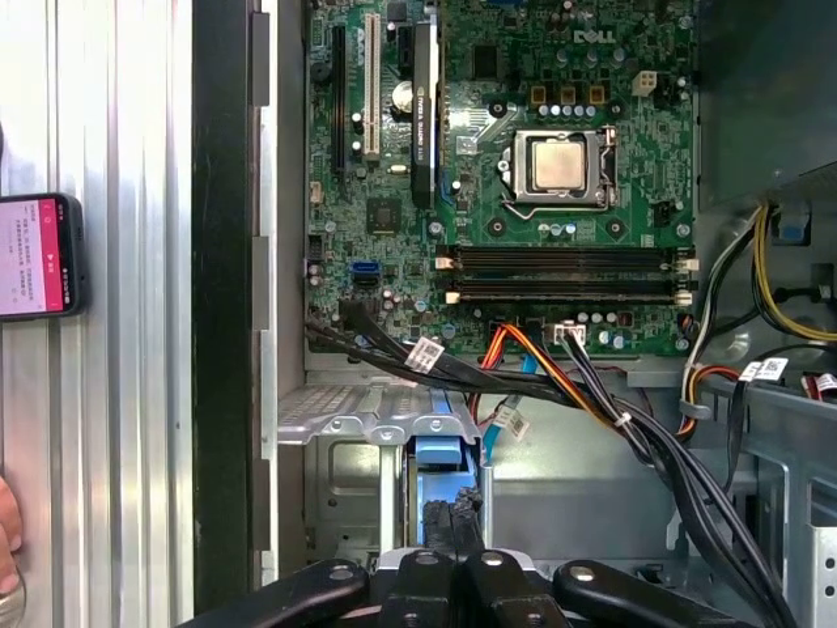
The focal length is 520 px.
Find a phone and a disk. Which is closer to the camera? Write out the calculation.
Phone: at (38, 254), depth ~ 32.8 cm
Disk: at (437, 486), depth ~ 18.7 cm
Comparison: 18.7 < 32.8
Closer to the camera: disk
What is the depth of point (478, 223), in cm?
32.5
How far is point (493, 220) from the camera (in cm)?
32.5
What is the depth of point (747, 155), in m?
0.287
